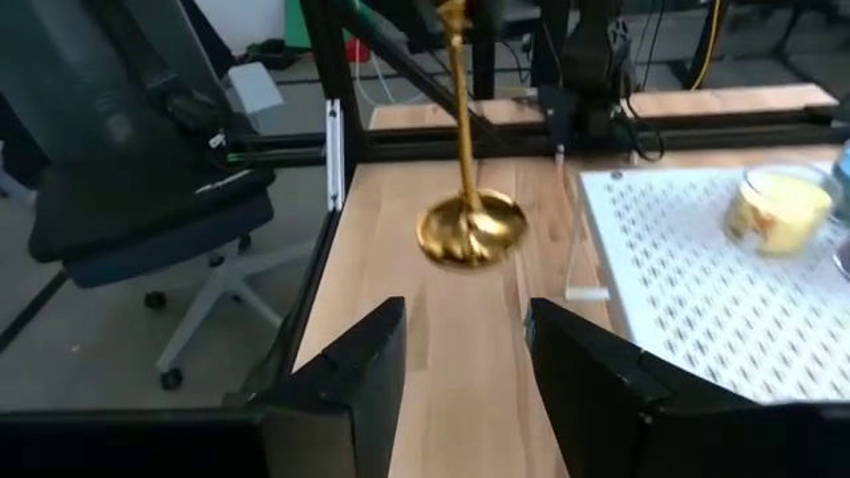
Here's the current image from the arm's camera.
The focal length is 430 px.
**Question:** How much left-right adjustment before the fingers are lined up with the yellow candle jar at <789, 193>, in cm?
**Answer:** right by 21.5 cm

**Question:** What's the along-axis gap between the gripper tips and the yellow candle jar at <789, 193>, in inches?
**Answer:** approx. 6.6 in

